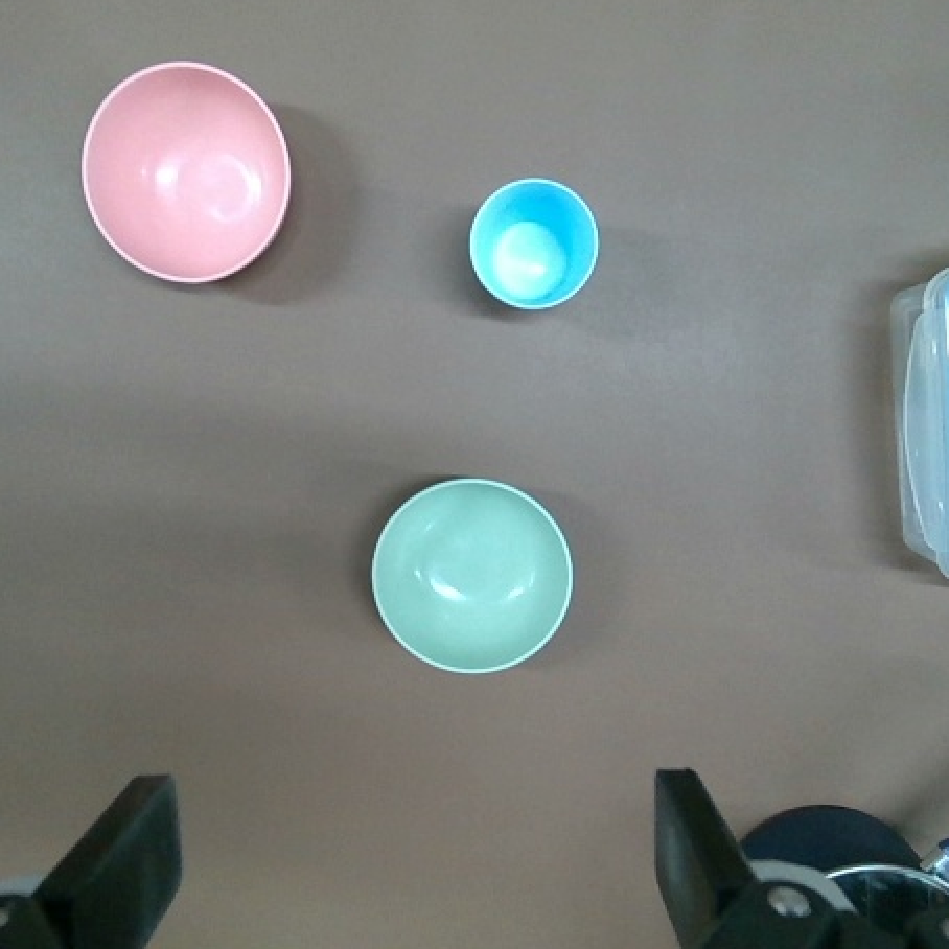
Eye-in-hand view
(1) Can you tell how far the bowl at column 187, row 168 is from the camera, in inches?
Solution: The bowl at column 187, row 168 has a depth from the camera of 21.7 inches.
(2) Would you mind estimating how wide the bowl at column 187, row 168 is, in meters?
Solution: The real width of the bowl at column 187, row 168 is roughly 0.134 meters.
